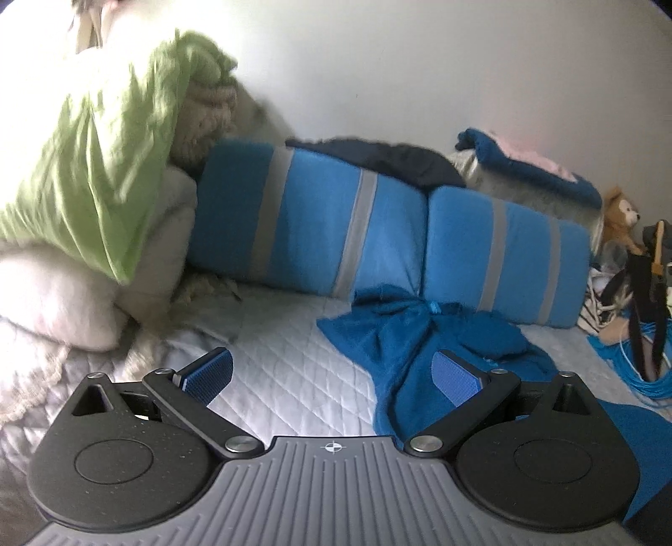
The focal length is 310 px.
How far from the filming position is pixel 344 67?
0.874 m

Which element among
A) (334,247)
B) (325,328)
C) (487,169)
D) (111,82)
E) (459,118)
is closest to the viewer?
(111,82)

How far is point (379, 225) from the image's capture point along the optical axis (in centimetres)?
70.9

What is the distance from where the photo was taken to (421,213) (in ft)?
2.461

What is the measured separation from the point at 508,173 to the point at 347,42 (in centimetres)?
68.2

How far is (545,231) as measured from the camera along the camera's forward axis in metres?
0.735

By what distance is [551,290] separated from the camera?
2.433ft

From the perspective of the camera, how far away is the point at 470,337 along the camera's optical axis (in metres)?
0.635

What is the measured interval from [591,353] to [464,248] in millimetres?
512

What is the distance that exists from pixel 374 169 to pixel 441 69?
1.802 feet

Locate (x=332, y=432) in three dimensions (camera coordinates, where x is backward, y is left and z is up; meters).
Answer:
(-0.378, 0.001, -0.201)

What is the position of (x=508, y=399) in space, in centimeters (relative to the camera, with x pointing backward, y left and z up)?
(-7.8, -5.2, -3.6)

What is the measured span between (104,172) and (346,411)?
461 mm

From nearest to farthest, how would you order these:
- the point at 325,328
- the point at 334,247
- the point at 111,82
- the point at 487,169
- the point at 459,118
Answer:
the point at 111,82 → the point at 325,328 → the point at 334,247 → the point at 487,169 → the point at 459,118

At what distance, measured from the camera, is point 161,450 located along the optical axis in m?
0.052

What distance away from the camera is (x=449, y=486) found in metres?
0.046

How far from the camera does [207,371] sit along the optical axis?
10.9cm

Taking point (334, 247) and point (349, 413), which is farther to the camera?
point (334, 247)

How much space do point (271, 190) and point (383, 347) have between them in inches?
15.95

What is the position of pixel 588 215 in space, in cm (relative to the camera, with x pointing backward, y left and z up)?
(-82.2, -91.0, 23.1)

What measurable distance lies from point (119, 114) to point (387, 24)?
0.943 metres

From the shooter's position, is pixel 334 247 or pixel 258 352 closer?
pixel 258 352

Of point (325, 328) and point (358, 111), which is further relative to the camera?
point (358, 111)
